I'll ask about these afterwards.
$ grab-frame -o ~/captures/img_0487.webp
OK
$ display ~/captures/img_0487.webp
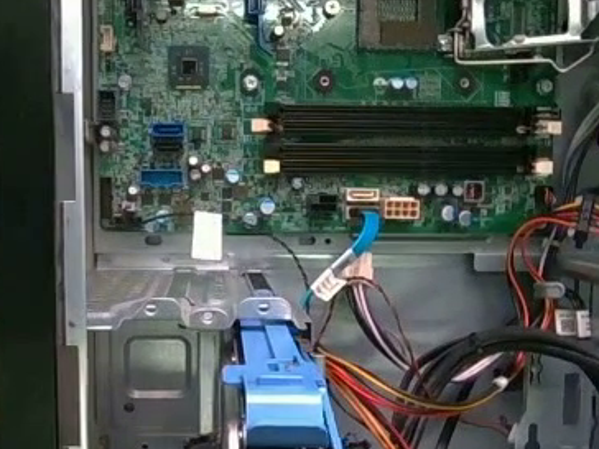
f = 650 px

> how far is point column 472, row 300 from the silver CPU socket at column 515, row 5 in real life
About 159 mm, straight-line.
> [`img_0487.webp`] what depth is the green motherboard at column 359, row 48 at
The camera is 346 mm from the green motherboard at column 359, row 48.
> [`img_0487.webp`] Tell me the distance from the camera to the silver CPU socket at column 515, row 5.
I'd estimate 354 mm.
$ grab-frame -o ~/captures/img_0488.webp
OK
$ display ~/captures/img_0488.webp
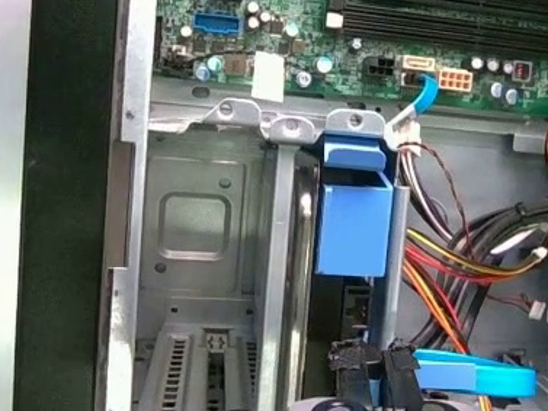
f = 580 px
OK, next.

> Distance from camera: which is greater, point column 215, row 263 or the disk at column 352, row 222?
Point column 215, row 263 is the farther one.
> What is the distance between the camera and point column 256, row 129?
I'd estimate 163 mm.
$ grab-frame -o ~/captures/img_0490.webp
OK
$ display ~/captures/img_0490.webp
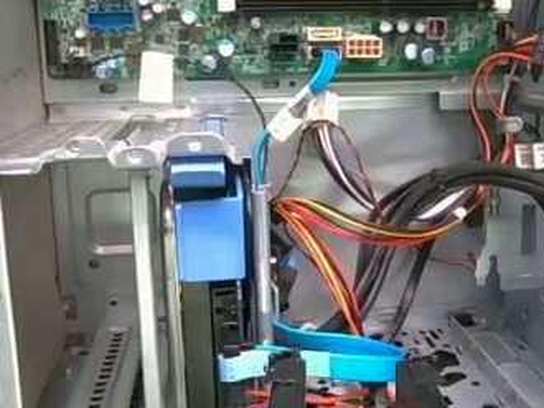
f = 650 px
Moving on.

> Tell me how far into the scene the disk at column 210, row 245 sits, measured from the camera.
Maybe 211 mm.
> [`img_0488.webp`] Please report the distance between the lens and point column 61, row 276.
145 mm or so.
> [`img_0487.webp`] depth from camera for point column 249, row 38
I'd say 339 mm.
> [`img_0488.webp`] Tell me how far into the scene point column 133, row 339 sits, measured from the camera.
The depth is 156 mm.
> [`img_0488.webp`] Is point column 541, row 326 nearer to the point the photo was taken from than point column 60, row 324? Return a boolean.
false
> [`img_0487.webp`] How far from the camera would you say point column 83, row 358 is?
Looks like 192 mm.
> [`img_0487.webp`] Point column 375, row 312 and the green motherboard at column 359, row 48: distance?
Estimated: 141 mm.
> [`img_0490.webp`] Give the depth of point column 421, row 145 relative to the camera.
The camera is 367 mm from point column 421, row 145.
